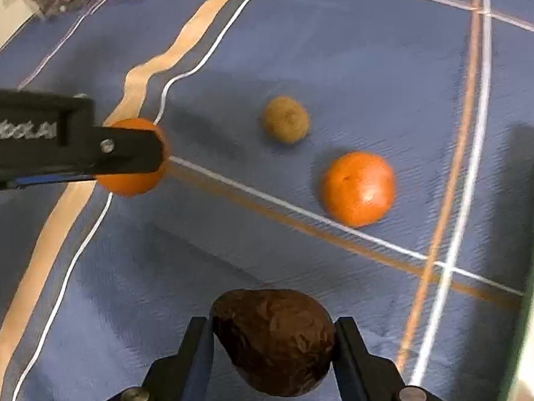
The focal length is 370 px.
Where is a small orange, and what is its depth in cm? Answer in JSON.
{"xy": [359, 181], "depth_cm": 16.3}
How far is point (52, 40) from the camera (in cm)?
36.8
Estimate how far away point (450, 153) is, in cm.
18.5
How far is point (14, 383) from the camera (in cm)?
18.4
